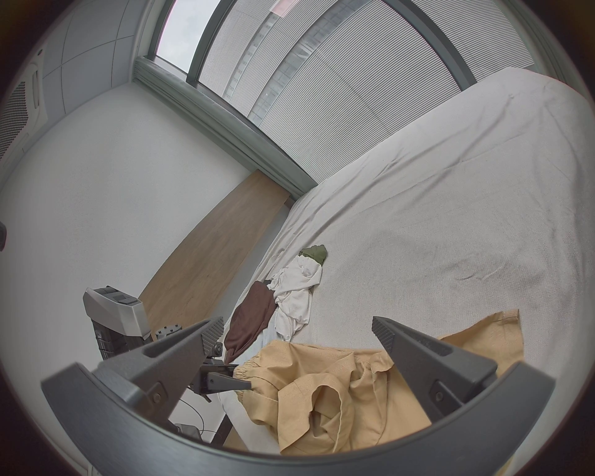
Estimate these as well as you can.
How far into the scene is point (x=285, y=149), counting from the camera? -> 1274 millimetres
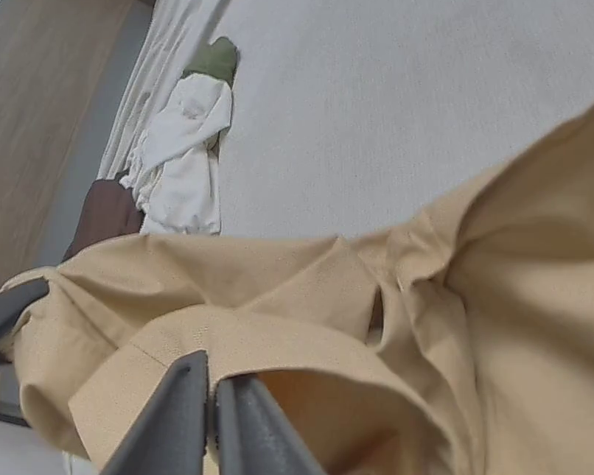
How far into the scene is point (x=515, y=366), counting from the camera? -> 147 millimetres
